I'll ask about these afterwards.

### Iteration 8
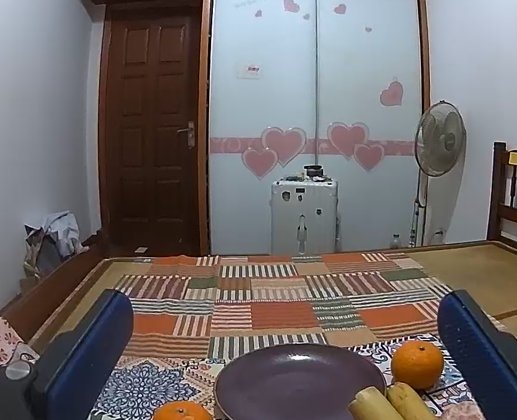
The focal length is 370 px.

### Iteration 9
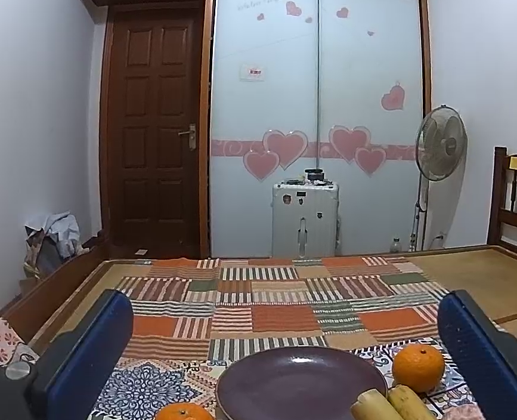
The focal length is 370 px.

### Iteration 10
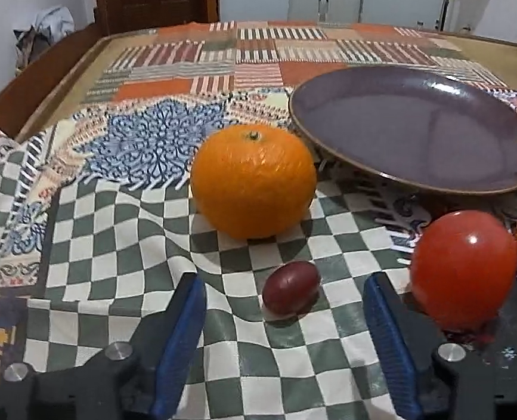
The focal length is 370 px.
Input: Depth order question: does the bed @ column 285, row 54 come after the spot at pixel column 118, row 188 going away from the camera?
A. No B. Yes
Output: B.
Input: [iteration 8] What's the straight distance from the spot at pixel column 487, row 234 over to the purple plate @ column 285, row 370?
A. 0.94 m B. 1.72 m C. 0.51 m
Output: B.
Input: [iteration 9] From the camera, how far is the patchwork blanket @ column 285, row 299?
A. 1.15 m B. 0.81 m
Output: A.
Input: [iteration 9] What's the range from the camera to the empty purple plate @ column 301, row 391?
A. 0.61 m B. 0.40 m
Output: B.
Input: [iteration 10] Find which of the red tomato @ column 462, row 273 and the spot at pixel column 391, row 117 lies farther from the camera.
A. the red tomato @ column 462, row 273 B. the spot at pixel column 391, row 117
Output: B.
